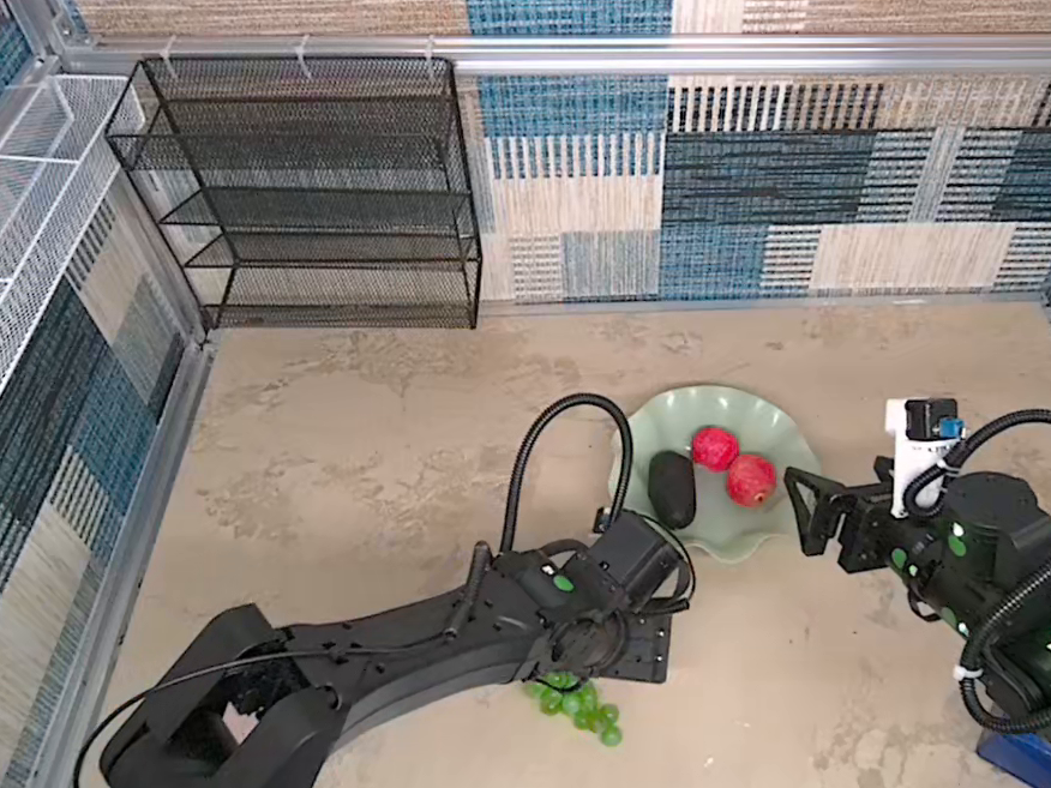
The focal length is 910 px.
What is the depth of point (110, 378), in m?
1.07
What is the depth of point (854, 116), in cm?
106.8
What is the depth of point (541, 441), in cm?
75.9
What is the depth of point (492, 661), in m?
0.58
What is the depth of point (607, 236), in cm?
119.4
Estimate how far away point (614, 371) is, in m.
1.17
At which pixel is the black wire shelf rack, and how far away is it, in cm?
(287, 192), 112.4 cm
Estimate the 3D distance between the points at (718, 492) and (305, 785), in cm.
64.4
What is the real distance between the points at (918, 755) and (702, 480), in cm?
35.0
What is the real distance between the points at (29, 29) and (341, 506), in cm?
58.1
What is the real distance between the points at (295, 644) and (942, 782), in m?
0.64
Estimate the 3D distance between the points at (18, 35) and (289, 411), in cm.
48.6
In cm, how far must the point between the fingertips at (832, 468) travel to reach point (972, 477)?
18.6
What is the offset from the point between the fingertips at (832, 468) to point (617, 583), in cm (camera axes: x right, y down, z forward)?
-19.2, 7.6, -12.6
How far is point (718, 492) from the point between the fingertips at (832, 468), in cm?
24.6
